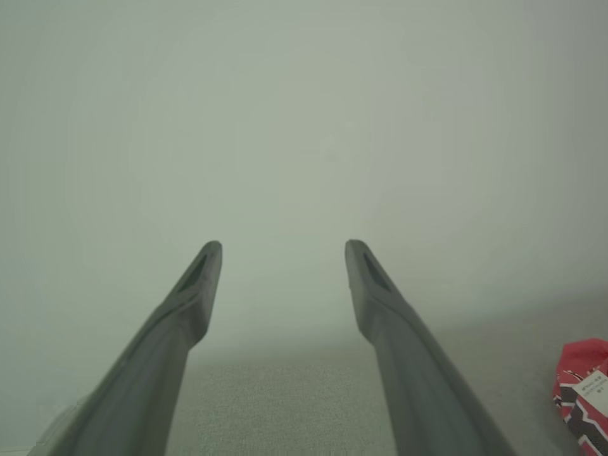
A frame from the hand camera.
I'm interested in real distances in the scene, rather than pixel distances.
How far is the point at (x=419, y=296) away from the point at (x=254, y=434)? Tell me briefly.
Just about 40.9 centimeters.
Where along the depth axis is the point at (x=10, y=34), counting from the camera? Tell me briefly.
Approximately 42.3 centimeters.
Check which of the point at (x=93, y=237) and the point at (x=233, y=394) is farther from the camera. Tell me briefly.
The point at (x=93, y=237) is farther.
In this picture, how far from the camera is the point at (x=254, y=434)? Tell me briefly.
30.9 centimeters from the camera.
